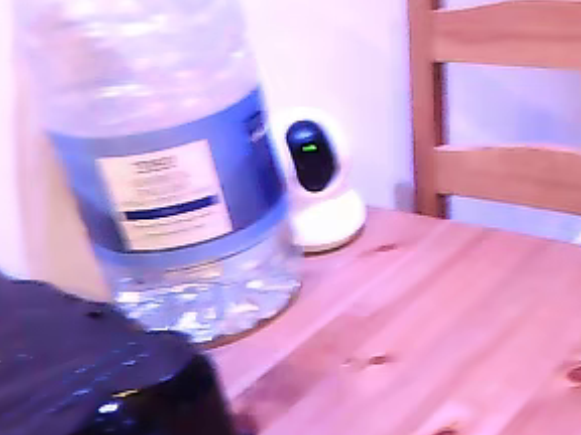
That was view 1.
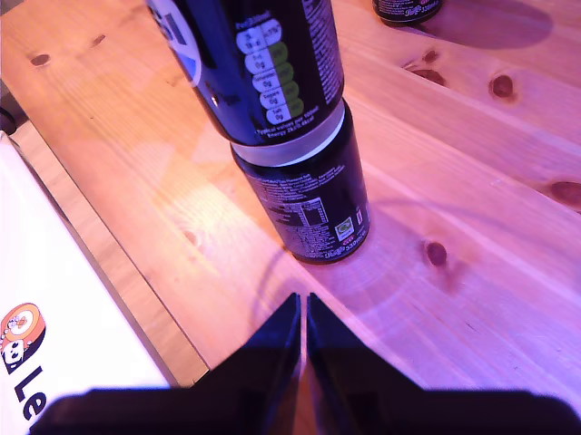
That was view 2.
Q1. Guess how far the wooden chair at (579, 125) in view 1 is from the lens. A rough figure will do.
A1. That's 134 cm.

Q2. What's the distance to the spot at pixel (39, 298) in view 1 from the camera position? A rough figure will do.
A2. Close to 57 cm.

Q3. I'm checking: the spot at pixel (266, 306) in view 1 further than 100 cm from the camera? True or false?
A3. false

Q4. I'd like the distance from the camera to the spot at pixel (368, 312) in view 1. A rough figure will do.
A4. That's 70 cm.

